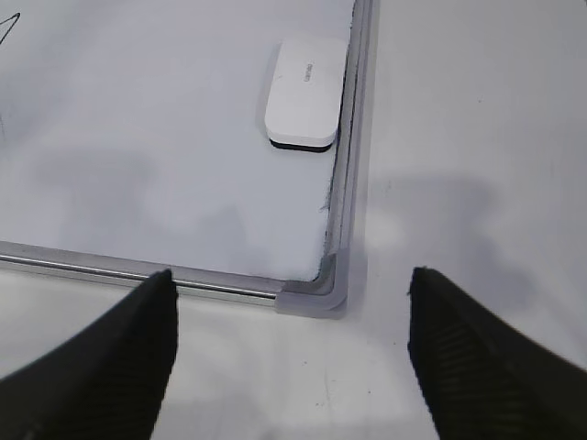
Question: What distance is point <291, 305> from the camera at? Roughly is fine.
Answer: 30 centimeters.

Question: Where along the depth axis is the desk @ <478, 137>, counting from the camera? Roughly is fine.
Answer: 40 centimeters.

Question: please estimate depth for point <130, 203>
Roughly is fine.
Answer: 35 centimeters.

